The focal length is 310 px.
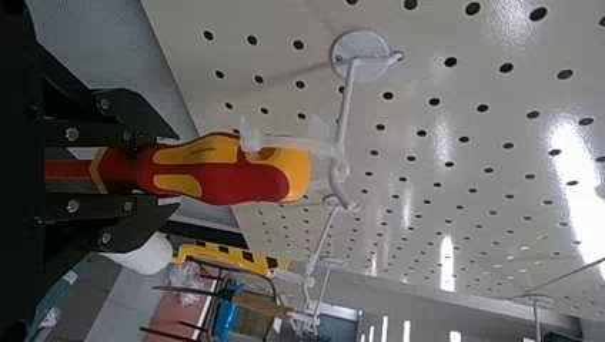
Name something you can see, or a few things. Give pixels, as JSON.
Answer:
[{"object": "red screwdriver", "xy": [236, 178]}]

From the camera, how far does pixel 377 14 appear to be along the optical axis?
159mm

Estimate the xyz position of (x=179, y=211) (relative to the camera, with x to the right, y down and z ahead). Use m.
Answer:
(-0.213, 0.063, 0.524)

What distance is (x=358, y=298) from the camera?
235.2cm

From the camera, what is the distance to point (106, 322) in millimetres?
1548

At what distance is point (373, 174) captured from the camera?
268mm

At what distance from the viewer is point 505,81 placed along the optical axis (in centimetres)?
17.2

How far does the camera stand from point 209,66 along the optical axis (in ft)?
0.693

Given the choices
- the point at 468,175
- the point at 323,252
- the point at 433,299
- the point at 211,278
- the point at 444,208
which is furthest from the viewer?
the point at 211,278

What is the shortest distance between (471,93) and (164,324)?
2.526m

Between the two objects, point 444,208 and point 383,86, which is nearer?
point 383,86

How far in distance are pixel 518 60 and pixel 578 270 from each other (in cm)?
29.7

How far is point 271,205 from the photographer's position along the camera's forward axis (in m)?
0.358

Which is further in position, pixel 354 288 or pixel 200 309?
pixel 200 309

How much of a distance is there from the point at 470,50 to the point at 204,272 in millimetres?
2650

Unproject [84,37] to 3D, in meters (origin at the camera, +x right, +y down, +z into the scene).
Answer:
(-0.183, -0.115, 0.256)

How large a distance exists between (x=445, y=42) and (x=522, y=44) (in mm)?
37

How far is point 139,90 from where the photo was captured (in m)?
0.295
